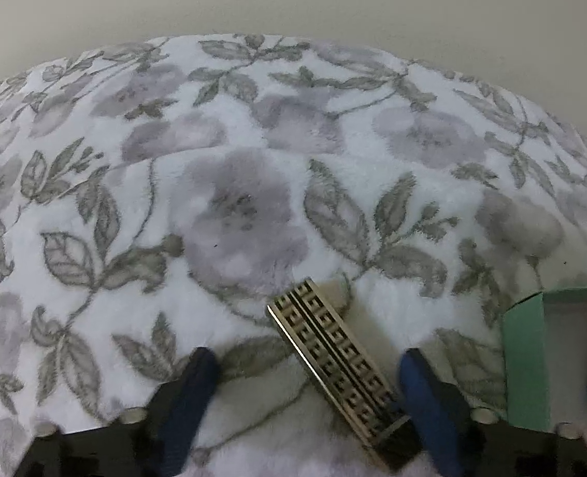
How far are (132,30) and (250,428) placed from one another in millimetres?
364

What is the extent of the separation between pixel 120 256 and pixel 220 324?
61 millimetres

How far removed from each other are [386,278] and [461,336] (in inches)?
1.72

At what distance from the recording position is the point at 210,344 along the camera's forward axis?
119mm

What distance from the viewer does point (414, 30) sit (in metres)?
0.222

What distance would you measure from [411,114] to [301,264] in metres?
0.129

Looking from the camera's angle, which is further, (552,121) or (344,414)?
(552,121)

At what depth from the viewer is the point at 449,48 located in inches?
8.85

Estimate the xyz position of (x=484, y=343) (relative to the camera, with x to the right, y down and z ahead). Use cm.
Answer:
(8.6, 4.6, 11.9)

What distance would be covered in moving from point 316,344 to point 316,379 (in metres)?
0.013

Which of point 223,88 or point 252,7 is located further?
point 252,7

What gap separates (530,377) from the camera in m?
0.092

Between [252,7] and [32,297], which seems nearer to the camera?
[32,297]

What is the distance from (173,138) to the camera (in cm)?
17.4

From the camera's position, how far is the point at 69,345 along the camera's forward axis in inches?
4.52

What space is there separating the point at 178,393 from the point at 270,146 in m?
0.131

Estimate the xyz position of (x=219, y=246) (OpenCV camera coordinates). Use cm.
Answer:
(-3.3, 0.3, 14.0)

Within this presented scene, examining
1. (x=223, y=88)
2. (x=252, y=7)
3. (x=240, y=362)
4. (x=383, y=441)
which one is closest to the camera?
(x=383, y=441)

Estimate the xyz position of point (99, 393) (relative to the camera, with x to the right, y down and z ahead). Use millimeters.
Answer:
(-84, 64, 106)

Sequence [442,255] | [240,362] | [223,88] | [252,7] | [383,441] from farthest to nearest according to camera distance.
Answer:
[252,7], [223,88], [442,255], [240,362], [383,441]

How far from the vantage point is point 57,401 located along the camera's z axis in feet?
0.333

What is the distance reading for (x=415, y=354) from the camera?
0.102 meters

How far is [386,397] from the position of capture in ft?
0.346
